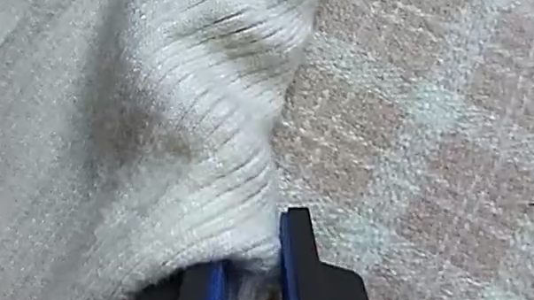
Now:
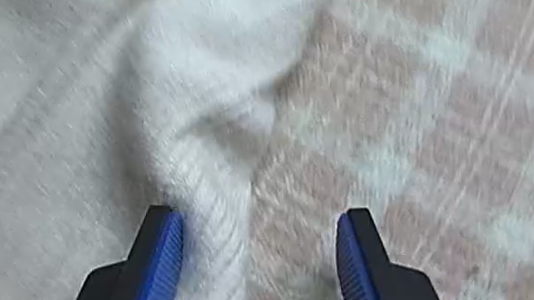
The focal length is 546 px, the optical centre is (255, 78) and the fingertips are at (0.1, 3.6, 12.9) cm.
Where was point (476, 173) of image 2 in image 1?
[527, 106]
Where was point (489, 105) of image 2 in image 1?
out of view
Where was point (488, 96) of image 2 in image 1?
out of view
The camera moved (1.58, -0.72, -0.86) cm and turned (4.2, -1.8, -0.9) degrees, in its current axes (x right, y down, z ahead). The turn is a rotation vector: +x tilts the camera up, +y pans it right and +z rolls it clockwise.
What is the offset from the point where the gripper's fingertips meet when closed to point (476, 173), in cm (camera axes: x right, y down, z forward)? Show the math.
In image 1: (527, 106)
Lens distortion: too large to triangulate
Estimated depth ≈ 13.4 cm
Right of the camera ≈ 5.8 cm
Down from the camera ≈ 2.5 cm
From the fingertips = (right, down, depth) − fingertips = (5.8, 2.5, 13.4) − (0.1, 3.6, 12.9) = (5.7, -1.1, 0.5) cm
Between the fingers? no
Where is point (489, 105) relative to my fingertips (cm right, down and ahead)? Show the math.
In image 1: out of view, so can't triangulate
Estimated depth ≈ 14.1 cm
Right of the camera ≈ 6.5 cm
Down from the camera ≈ 0.8 cm
From the fingertips = (right, down, depth) − fingertips = (6.5, 0.8, 14.1) − (0.1, 3.6, 12.9) = (6.4, -2.8, 1.2) cm
Between the fingers? no
